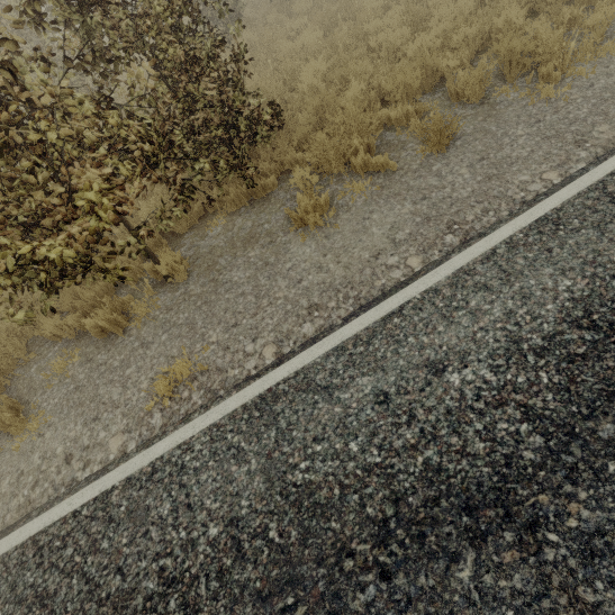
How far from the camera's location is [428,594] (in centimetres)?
236

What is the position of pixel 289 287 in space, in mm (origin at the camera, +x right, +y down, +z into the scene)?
(-225, -270, 4648)

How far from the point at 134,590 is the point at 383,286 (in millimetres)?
3561

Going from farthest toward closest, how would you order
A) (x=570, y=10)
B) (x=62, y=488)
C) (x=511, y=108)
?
(x=570, y=10), (x=511, y=108), (x=62, y=488)

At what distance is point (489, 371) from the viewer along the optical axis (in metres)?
3.01

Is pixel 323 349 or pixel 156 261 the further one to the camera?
pixel 156 261

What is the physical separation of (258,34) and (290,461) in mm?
12348

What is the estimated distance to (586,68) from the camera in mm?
5108

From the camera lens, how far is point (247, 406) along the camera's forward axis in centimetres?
369

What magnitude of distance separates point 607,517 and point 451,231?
118 inches

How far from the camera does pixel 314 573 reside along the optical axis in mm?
2652

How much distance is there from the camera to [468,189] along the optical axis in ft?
14.9

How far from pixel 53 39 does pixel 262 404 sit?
179 inches

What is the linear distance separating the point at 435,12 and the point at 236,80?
5261 mm

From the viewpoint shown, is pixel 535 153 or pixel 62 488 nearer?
pixel 62 488

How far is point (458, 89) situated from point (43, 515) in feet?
25.5

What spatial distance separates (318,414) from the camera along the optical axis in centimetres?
335

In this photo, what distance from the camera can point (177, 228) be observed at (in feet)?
20.1

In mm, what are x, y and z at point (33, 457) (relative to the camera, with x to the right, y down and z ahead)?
(-3285, 1784, 4512)

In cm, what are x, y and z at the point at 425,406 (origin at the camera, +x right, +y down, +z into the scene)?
(100, 83, 304)

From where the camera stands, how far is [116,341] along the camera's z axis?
5.20 meters

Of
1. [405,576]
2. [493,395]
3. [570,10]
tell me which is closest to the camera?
[405,576]

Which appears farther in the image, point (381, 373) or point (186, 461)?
point (186, 461)
